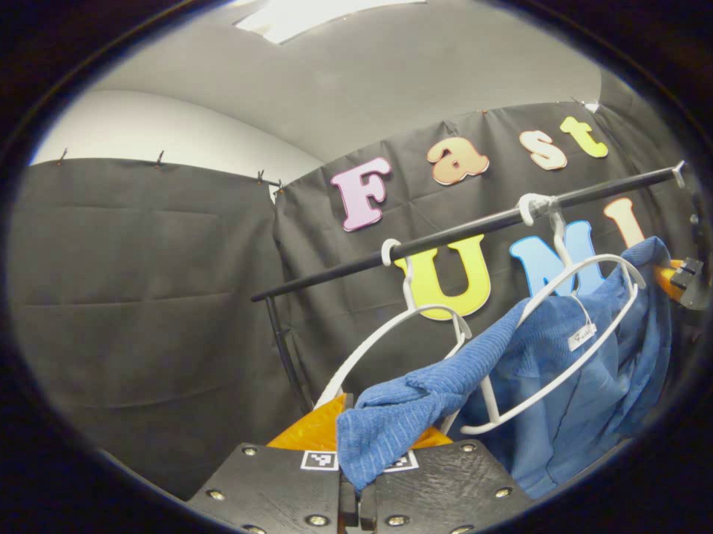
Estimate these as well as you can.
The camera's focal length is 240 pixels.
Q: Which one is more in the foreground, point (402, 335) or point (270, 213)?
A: point (402, 335)
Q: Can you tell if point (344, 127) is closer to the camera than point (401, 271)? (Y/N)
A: N
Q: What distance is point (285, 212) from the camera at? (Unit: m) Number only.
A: 1.135
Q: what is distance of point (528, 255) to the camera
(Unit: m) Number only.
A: 0.639
